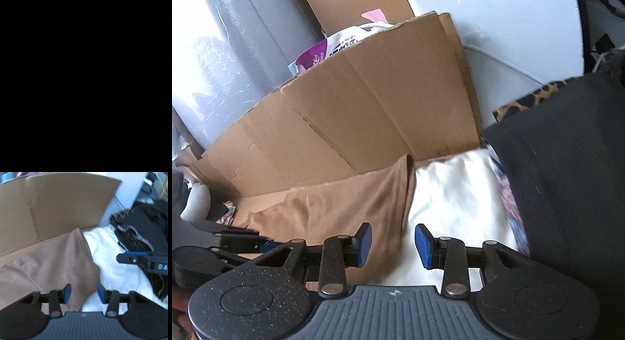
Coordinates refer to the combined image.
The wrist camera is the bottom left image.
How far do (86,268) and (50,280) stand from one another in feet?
0.305

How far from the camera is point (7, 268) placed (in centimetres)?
19.1

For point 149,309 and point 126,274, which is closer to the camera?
point 149,309

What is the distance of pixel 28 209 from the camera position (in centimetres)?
17.6

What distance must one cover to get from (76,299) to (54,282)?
6.1cm

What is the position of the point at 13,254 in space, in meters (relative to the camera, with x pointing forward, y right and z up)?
(0.247, -0.229, 0.009)

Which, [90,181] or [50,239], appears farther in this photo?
[50,239]

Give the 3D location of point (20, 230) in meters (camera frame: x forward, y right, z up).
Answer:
(0.213, -0.176, 0.073)

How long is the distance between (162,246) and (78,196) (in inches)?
10.40

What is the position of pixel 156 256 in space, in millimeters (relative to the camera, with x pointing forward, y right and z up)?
(119, 115, 2)

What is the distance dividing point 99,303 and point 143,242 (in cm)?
19.8

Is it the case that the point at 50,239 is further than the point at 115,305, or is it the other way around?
the point at 50,239

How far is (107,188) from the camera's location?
0.200 meters

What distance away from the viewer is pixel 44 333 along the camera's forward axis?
0.036 metres

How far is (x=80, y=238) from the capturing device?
27.6 cm

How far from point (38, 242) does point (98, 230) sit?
0.212 metres

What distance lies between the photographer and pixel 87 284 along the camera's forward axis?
20.9 cm

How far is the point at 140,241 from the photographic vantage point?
23.4cm

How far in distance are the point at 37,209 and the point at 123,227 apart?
0.247 metres

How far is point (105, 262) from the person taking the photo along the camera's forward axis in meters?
0.261

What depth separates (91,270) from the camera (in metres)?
0.231

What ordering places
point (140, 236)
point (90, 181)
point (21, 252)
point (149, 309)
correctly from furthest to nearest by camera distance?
1. point (21, 252)
2. point (140, 236)
3. point (90, 181)
4. point (149, 309)

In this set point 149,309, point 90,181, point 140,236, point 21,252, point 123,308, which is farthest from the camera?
point 21,252
